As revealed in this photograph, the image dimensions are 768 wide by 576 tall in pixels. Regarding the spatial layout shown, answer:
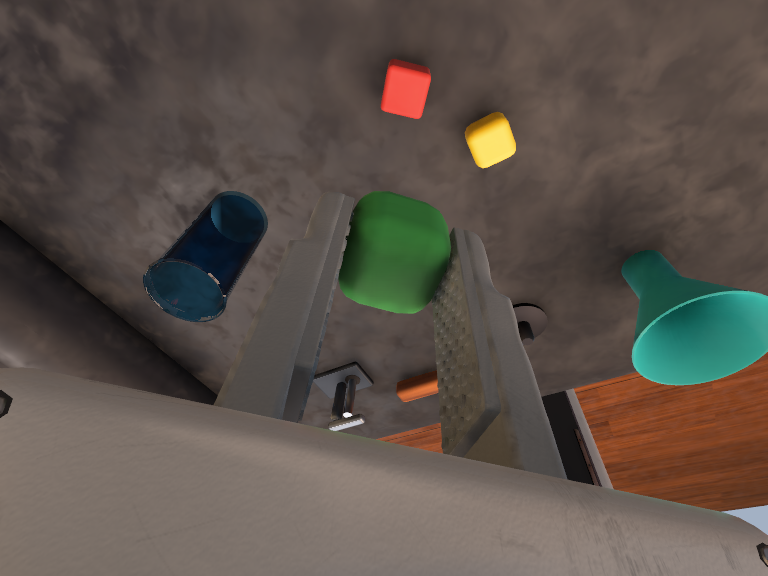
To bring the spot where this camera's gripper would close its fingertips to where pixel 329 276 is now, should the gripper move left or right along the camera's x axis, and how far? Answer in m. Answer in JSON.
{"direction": "left", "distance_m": 0.017}

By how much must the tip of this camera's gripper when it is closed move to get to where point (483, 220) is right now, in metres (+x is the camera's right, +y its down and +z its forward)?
(0.098, -0.045, 0.261)

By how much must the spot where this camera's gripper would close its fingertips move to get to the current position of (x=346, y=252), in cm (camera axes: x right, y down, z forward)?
(-1.6, 1.4, -2.7)

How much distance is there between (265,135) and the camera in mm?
364

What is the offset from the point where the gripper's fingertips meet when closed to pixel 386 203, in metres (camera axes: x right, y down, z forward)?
(-0.004, -0.001, -0.024)

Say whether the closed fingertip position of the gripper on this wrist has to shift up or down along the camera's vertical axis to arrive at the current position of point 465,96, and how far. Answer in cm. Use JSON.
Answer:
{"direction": "up", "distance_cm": 13.8}

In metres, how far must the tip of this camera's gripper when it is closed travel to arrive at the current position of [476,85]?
0.246

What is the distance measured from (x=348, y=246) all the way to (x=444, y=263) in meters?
0.029

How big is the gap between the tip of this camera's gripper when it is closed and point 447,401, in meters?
0.073

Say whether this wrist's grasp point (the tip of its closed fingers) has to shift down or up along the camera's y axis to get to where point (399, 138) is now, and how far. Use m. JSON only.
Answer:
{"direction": "up", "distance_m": 0.112}

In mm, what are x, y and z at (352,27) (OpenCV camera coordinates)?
(-25, -204, 309)

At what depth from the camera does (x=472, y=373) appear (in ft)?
0.276

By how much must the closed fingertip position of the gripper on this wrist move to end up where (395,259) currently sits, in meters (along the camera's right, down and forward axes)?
(-0.001, 0.016, -0.031)

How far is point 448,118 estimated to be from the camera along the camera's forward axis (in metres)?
0.347

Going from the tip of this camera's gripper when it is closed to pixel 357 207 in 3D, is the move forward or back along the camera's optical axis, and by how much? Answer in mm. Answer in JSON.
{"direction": "back", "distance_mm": 21}

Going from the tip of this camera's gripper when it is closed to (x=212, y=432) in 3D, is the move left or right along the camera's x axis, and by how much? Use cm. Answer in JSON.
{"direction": "left", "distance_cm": 2.3}

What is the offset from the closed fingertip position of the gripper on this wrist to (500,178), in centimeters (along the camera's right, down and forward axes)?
(10.7, -8.0, 23.3)

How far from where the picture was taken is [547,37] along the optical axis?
0.306m

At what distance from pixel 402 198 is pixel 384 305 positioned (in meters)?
0.034

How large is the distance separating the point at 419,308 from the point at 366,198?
3.9 cm
